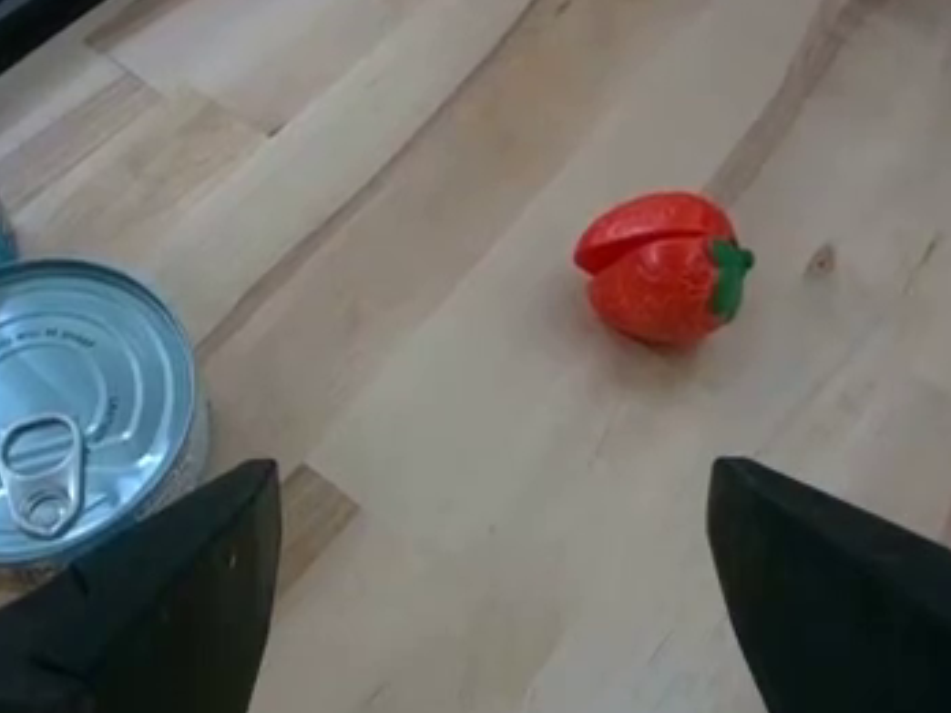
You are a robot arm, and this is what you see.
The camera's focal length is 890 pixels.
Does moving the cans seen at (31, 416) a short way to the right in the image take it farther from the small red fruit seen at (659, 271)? No
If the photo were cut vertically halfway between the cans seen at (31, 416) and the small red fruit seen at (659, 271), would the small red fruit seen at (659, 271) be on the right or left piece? Right
